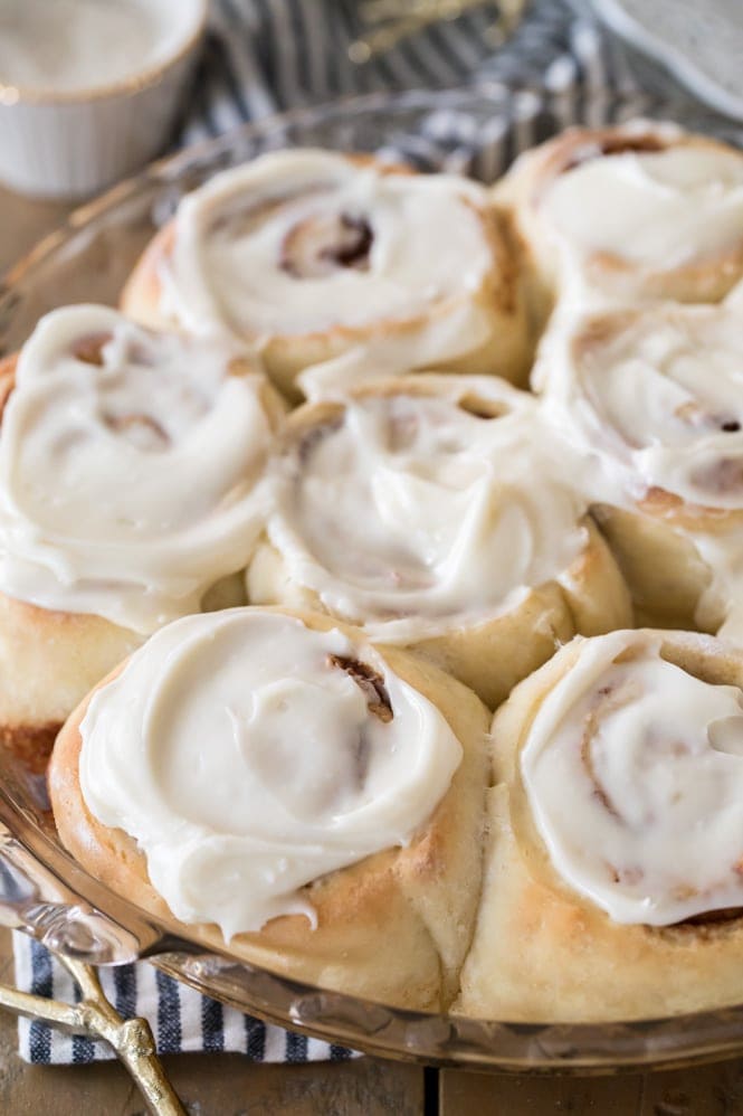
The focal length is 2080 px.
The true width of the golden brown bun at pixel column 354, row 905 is 8.6 centimetres.
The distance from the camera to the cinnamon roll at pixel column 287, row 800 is 42.6 centimetres.
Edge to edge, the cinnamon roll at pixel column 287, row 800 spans 9.0 centimetres.
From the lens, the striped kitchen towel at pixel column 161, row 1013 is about 46.5 centimetres away.
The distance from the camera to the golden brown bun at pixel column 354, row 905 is 42.1 centimetres.
